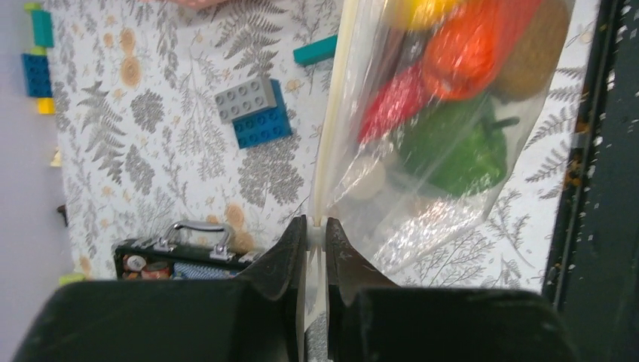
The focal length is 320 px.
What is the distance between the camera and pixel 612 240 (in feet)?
0.904

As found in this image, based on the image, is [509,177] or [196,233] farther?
[196,233]

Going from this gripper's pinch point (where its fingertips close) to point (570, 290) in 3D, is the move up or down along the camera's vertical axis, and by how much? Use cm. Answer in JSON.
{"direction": "down", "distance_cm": 7.8}

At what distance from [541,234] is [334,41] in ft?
0.873

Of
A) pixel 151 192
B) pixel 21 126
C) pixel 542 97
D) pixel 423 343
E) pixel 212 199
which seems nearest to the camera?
pixel 423 343

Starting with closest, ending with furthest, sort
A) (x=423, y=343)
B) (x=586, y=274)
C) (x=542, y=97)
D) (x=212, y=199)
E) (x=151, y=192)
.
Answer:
1. (x=423, y=343)
2. (x=542, y=97)
3. (x=586, y=274)
4. (x=212, y=199)
5. (x=151, y=192)

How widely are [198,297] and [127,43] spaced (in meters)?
0.521

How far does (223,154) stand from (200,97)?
7.7 centimetres

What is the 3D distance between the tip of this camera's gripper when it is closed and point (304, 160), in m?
0.228

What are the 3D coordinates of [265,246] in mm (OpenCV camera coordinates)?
(-71, 80, 413)

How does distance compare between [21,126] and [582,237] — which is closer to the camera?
[582,237]

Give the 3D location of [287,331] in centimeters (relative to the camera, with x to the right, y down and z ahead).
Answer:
(-0.5, 2.3, 5.2)

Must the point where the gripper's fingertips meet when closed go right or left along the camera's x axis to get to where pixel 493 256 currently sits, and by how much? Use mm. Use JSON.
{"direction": "right", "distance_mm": 171}

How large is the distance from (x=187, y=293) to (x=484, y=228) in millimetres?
330

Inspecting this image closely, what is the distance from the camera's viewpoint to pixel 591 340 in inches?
11.55

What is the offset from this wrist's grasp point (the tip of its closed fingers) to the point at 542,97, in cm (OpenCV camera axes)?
(18.5, -9.1, 11.6)

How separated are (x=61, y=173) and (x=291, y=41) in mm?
490

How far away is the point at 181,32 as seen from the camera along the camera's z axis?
1.324ft

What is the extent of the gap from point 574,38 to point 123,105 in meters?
0.532

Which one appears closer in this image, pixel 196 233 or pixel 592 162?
pixel 592 162

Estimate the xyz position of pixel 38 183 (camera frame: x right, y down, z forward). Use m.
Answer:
(-0.472, -0.001, 0.535)

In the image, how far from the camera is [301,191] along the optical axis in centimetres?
38.0

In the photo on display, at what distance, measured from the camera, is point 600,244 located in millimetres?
279

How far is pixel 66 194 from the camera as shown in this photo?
21.65 inches

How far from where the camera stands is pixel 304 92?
357mm

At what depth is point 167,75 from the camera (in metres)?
0.423

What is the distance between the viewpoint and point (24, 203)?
51.9 cm
